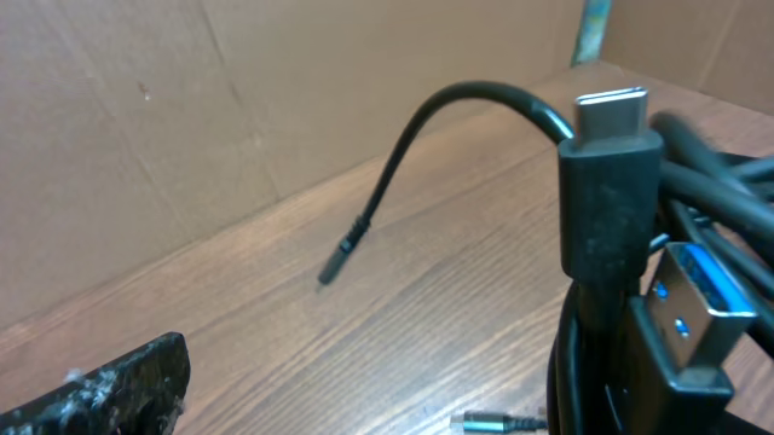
what's the side-to-side gap from the fingers to the grey USB-C plug @ x=611, y=181
right by 0.039m

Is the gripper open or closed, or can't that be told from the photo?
Can't be told

How far should the fingers shift up or down, in the wrist frame, to be in line with the grey USB-C plug @ x=611, y=181?
up by 0.048m

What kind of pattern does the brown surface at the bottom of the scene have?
Wood grain

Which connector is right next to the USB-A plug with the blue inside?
A USB-C plug

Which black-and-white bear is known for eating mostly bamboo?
The giant panda

